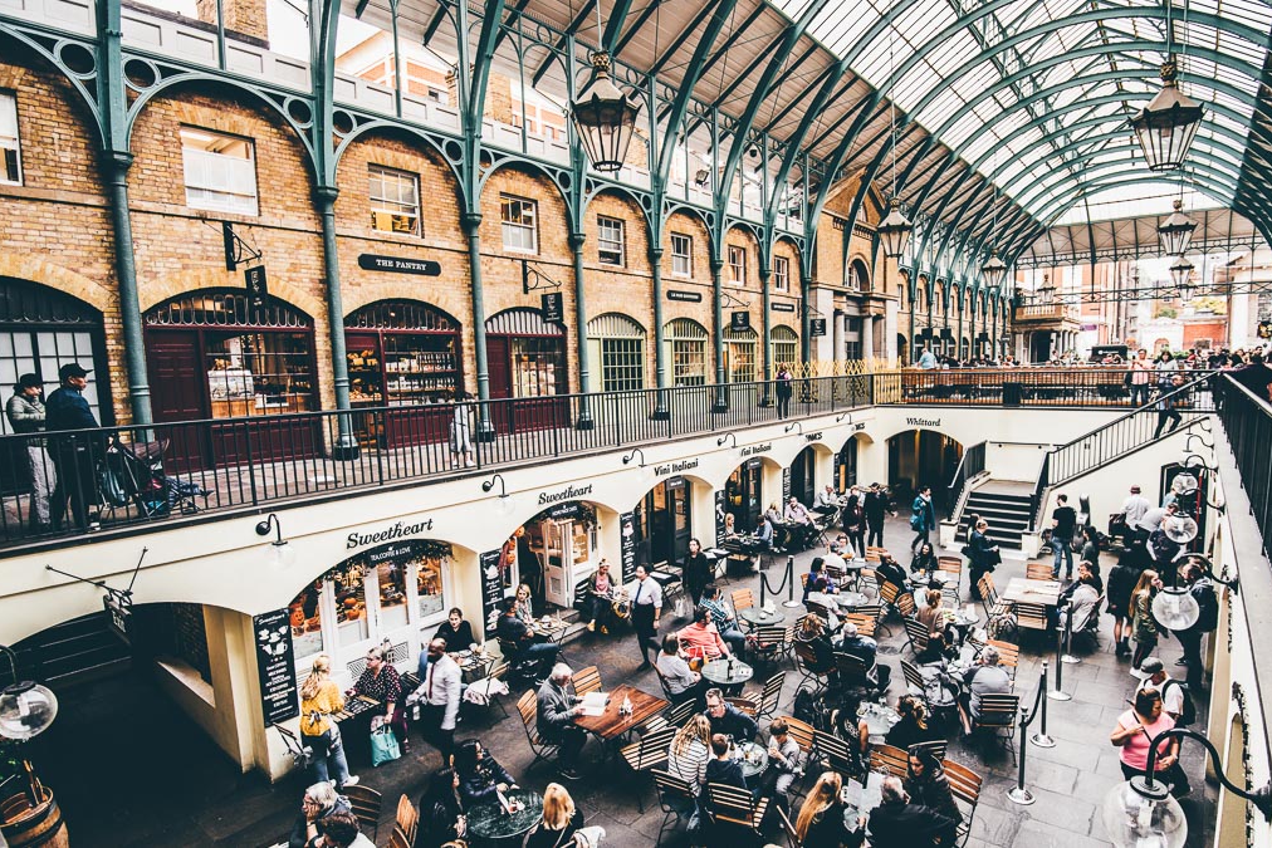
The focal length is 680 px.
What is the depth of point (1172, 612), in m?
4.277
